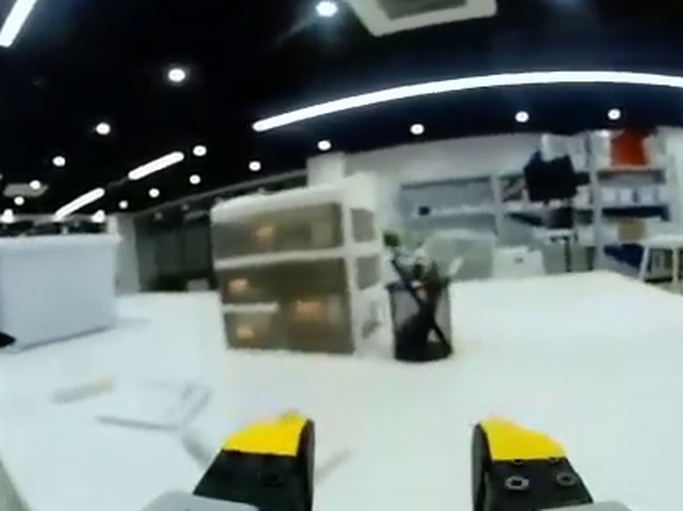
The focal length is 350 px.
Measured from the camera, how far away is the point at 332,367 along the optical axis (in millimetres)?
439

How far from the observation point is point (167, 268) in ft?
19.08

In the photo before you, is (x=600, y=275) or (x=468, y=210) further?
(x=468, y=210)

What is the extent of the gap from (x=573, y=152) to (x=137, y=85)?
5.57 metres

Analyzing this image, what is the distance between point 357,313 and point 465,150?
527.1cm

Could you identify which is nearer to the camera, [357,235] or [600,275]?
[357,235]

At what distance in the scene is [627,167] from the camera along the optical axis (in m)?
3.62

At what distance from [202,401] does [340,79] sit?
12.389 ft

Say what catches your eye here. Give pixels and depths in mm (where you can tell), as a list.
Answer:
- pen cup (420, 315): 417 mm
- white box (50, 283)
- desk (658, 380): 216 mm
- organiser (292, 277): 477 mm

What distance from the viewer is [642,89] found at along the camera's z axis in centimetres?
291.8

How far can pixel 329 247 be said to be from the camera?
452 millimetres

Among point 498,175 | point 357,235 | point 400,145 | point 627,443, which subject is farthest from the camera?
point 400,145

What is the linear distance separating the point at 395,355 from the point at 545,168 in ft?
9.40

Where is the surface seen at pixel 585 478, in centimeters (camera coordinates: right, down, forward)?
(14.0, 13.7, 14.2)

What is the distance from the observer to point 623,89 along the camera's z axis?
3068mm

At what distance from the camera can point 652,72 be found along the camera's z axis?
2384 mm

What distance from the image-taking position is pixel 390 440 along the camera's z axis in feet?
0.81

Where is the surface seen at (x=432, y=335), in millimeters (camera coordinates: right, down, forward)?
(109, 99, 414)
